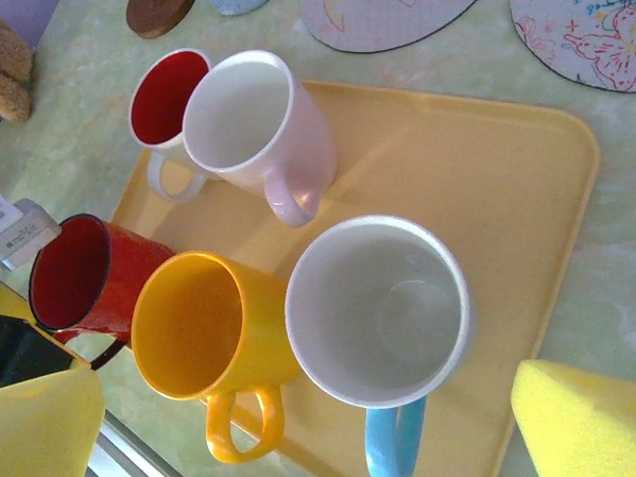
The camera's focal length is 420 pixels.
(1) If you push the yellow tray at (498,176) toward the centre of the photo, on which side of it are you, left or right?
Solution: right
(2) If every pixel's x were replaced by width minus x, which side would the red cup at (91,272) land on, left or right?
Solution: right
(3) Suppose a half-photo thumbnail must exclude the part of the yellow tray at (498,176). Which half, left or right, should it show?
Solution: left
